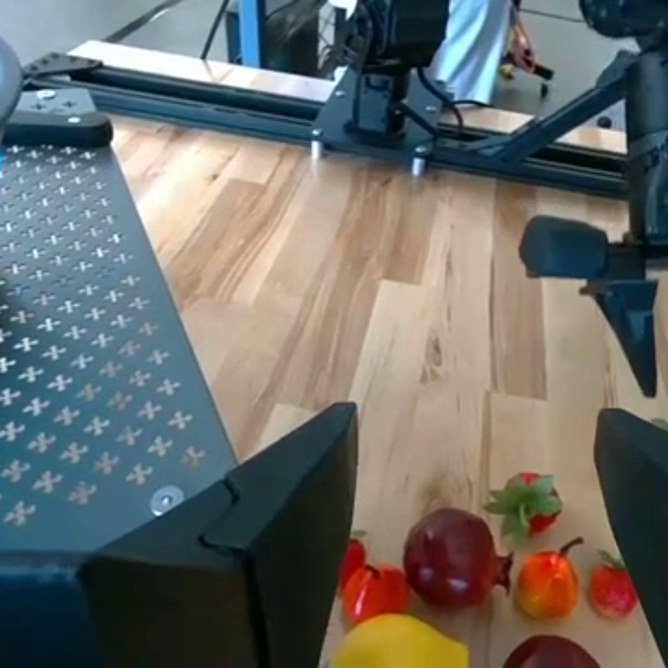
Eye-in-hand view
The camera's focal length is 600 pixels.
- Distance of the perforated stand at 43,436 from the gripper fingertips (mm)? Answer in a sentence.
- Right now, the perforated stand at 43,436 is 158 millimeters from the gripper tips.
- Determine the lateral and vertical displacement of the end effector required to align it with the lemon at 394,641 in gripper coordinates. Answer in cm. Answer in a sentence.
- It's 2.4 centimeters left and 15.7 centimeters down in the gripper's frame.
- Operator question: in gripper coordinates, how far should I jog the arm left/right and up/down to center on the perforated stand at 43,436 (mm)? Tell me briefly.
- You'd move 134 millimeters left and 40 millimeters down.
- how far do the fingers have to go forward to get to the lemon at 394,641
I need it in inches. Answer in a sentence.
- Along the tool axis, the lemon at 394,641 sits beyond the tool tip by 4.1 inches.
